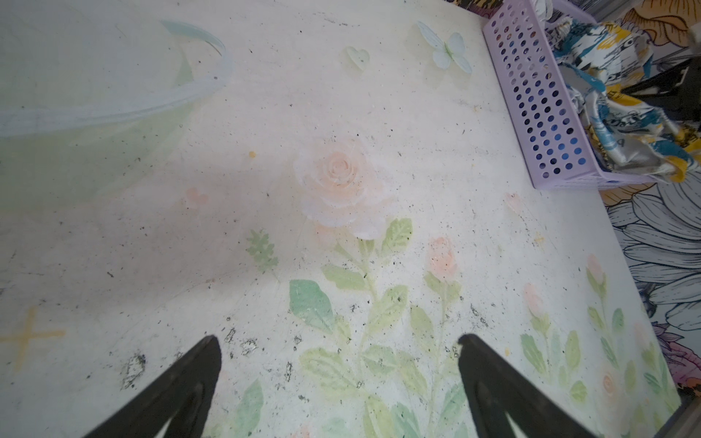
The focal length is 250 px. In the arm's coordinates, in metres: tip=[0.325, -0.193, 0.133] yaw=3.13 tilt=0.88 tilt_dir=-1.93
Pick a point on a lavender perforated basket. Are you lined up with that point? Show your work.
Lavender perforated basket: pixel (558, 154)
Spot straight below the gripper: (282, 328)
Error right in the picture ≈ 0.379 m
Error up in the picture ≈ 0.211 m
Picture right, in the arm's axes = (cos(yaw), sin(yaw)) = (cos(3.13), sin(3.13)) = (-1.000, 0.012)
Picture up, in the arm's axes = (-sin(yaw), cos(yaw)) = (-0.012, -1.000)
Move = error right × picture right + error up × picture up = 0.379 × (-1.000, 0.012) + 0.211 × (-0.012, -1.000) = (-0.382, -0.206) m
New position = tip + move = (0.325, -0.193) + (-0.382, -0.206) = (-0.057, -0.399) m
Length of the move = √((-0.382)² + (-0.206)²) = 0.434 m
Lined up (within 0.02 m)? 0.434 ≥ 0.02, so no
